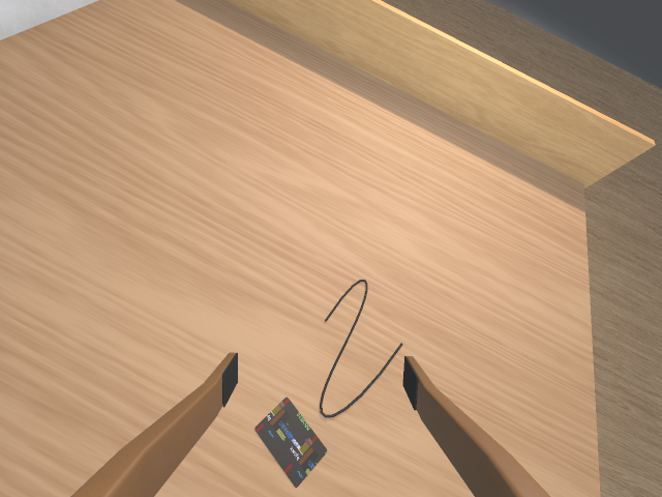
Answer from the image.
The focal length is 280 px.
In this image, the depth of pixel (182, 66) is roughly 613 millimeters.
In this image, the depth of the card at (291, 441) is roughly 355 millimeters.
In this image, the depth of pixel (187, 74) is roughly 606 millimeters.
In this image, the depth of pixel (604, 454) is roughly 1190 millimeters.
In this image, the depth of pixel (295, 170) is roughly 554 millimeters.
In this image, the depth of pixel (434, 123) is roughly 724 millimeters.
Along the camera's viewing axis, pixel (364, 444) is 372 millimeters out.
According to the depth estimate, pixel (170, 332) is 380 millimeters from the camera.
